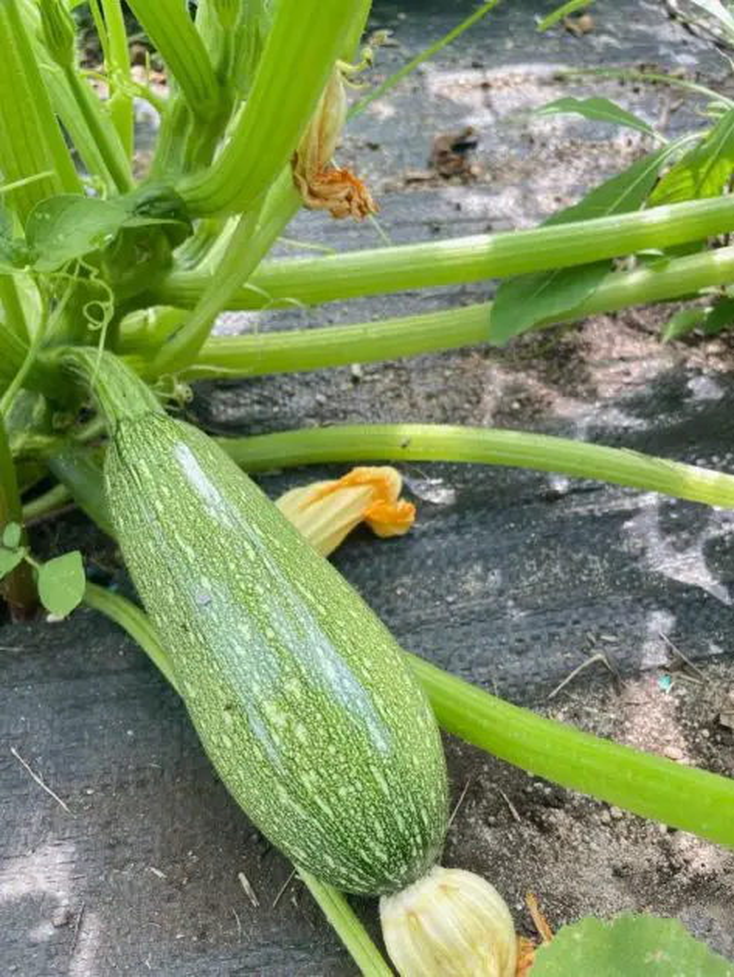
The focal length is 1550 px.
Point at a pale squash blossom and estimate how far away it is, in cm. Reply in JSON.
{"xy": [320, 158], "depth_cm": 53.0}
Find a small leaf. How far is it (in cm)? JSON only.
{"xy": [582, 278], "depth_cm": 63.4}
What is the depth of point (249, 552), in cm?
51.4
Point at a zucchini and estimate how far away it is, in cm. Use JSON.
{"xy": [270, 653], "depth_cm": 49.6}
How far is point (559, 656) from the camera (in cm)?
61.0
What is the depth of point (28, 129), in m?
0.525
